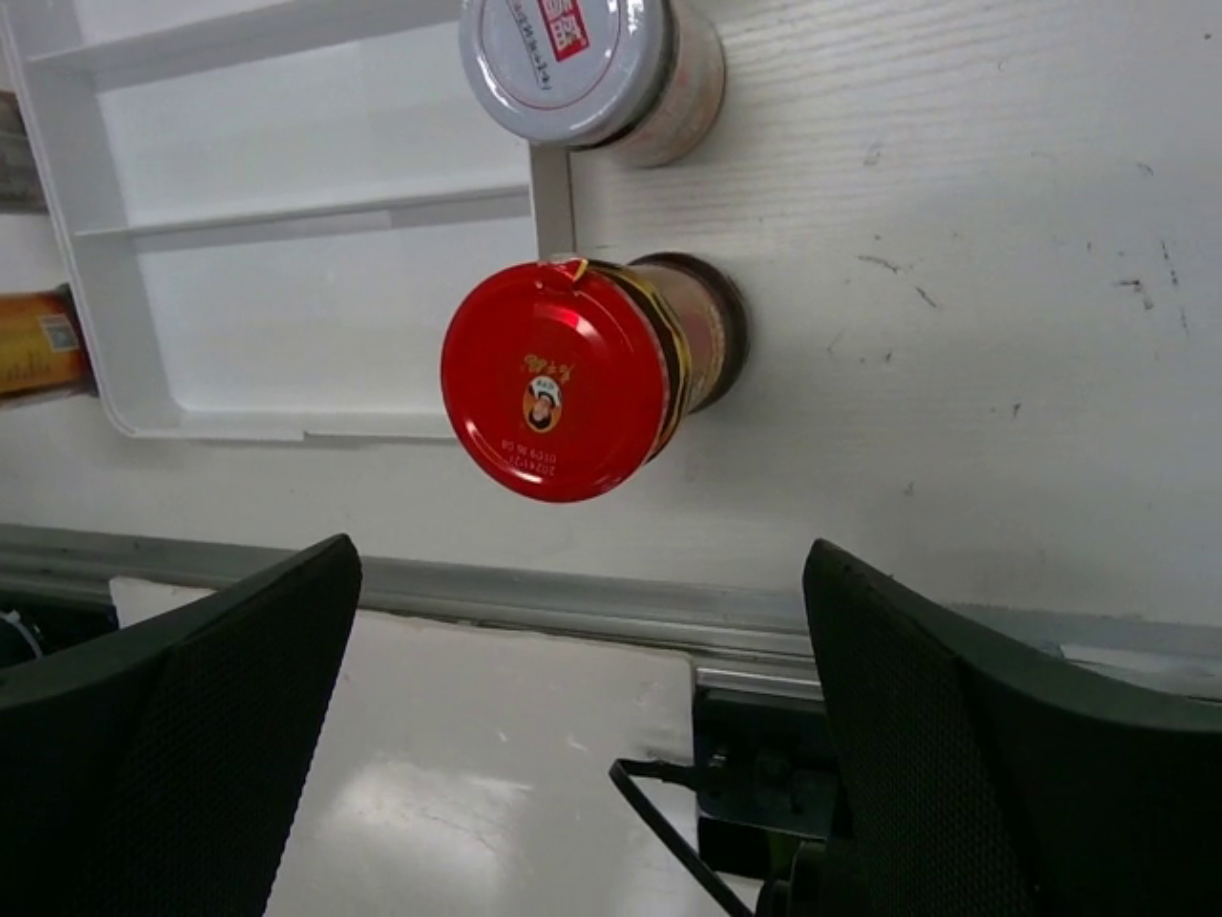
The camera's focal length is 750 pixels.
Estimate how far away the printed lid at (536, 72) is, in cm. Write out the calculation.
Physical span ~ 5.9 cm
Edges: (466, 72), (661, 72)
Span in pixels = 661 - 466 = 195 px
Distance from the camera = focal length * physical span / span in pixels = 750 * 5.9 / 195 = 22.7 cm
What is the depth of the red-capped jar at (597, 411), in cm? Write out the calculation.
Physical span ~ 6.1 cm
Edges: (590, 260), (601, 494)
Span in pixels = sqrt((601 - 590)**2 + (494 - 260)**2) = 234 px
Distance from the camera = focal length * physical span / span in pixels = 750 * 6.1 / 234 = 19.6 cm
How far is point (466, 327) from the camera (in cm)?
19.8
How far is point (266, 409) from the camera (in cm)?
41.1
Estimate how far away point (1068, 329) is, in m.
0.27
